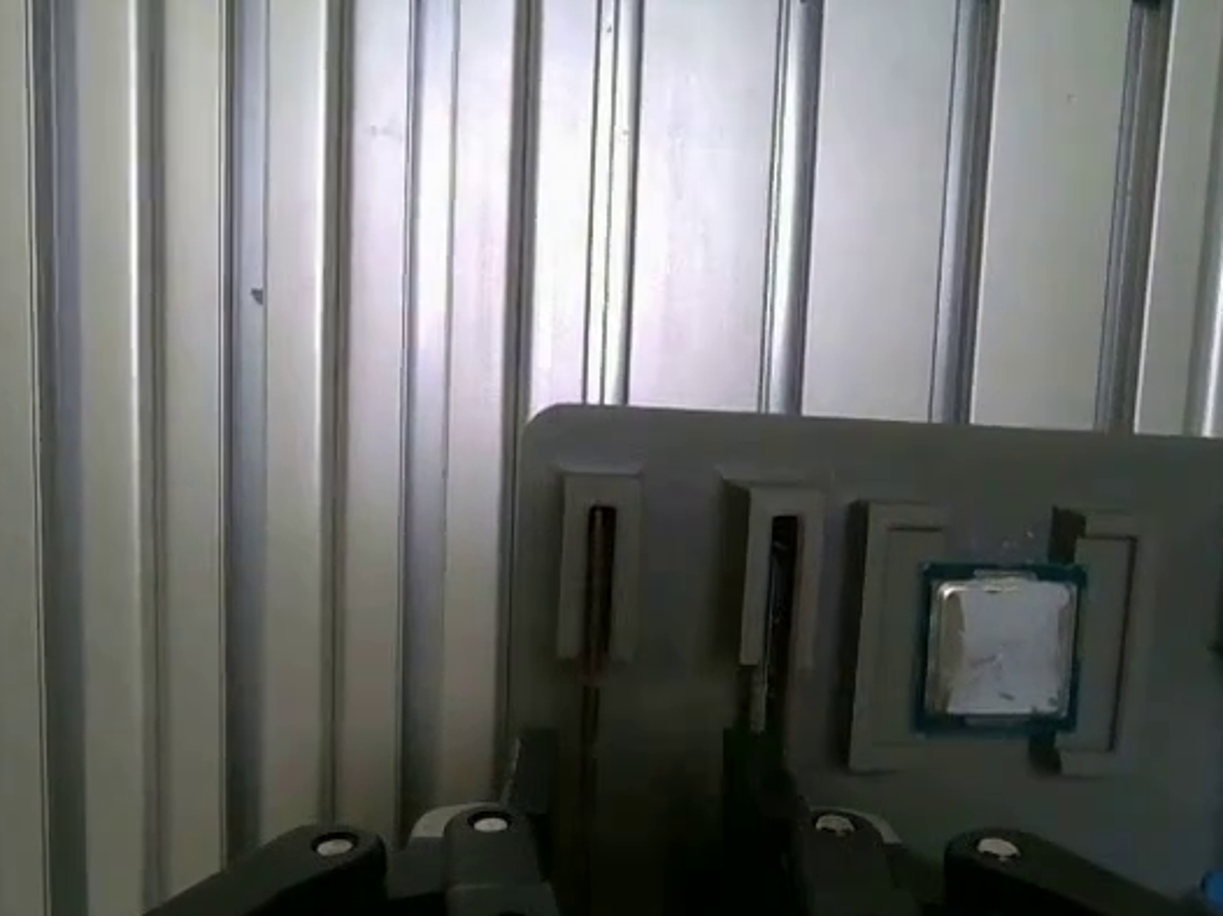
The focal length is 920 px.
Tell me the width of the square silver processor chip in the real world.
3.2 cm
